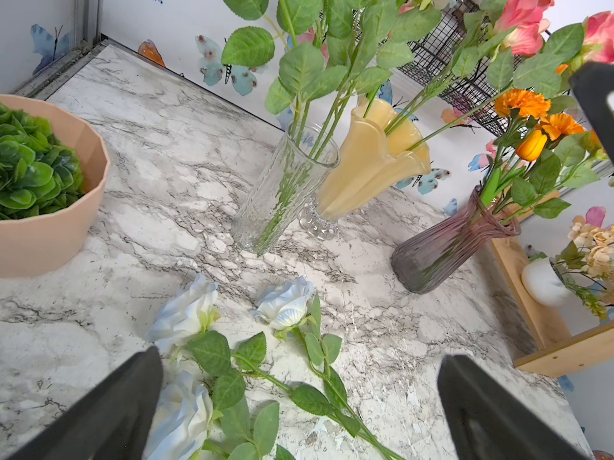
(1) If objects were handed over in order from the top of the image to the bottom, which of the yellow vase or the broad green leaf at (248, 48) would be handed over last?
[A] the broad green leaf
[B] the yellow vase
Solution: B
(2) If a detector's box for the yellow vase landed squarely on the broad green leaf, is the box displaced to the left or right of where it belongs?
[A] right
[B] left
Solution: B
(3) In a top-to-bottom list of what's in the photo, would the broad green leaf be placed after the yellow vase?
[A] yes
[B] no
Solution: B
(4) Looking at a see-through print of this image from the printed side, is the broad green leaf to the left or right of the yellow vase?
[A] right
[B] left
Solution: B
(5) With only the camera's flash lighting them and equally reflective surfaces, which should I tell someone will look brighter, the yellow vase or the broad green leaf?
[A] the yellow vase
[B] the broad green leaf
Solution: B
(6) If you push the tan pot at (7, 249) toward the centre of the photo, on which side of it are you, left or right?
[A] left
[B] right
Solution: A
